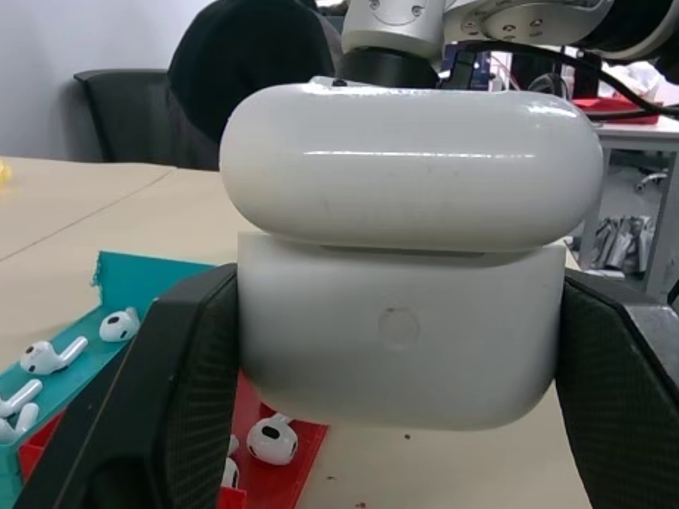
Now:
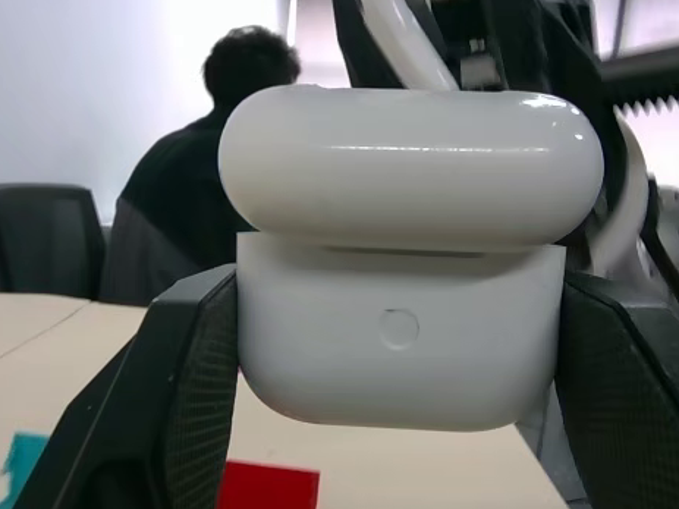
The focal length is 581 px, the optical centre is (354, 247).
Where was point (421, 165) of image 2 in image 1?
moved
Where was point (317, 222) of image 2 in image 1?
moved
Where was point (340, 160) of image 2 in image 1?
moved
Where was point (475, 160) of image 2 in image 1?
moved
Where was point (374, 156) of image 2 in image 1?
moved
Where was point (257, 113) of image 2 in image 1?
on the gripper
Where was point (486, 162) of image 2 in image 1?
moved
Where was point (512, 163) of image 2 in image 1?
moved
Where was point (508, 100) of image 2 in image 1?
on the gripper
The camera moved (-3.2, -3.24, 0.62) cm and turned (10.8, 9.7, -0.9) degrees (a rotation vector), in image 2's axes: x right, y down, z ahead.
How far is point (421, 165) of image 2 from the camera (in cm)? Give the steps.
In image 1: it moved, so can't triangulate
Depth: about 7.5 cm
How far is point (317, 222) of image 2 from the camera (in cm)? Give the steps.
In image 1: it moved, so can't triangulate
Depth: about 7.9 cm
